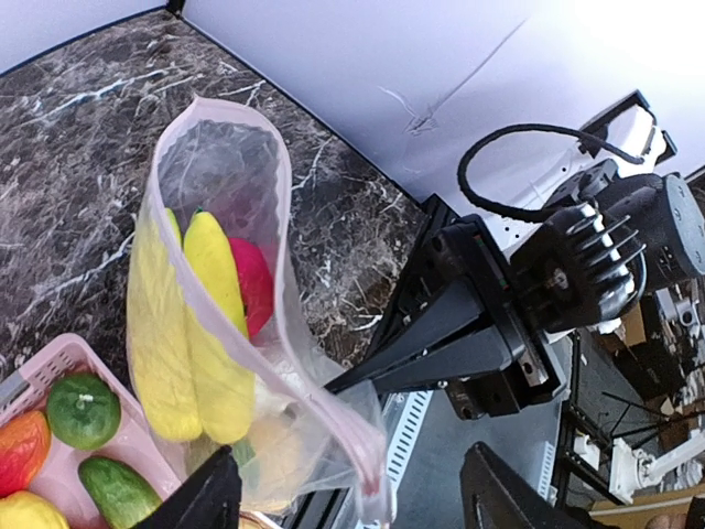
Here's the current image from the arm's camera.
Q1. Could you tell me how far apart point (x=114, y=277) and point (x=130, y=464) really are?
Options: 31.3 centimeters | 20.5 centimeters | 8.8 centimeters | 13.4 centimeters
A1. 20.5 centimeters

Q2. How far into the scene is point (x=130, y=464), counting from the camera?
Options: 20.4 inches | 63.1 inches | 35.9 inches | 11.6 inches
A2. 11.6 inches

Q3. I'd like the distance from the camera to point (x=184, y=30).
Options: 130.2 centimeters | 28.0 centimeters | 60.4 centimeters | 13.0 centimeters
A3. 60.4 centimeters

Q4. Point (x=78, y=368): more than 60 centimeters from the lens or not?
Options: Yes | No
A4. No

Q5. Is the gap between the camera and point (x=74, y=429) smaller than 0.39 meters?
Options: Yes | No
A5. Yes

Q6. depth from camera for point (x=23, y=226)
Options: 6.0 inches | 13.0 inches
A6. 13.0 inches

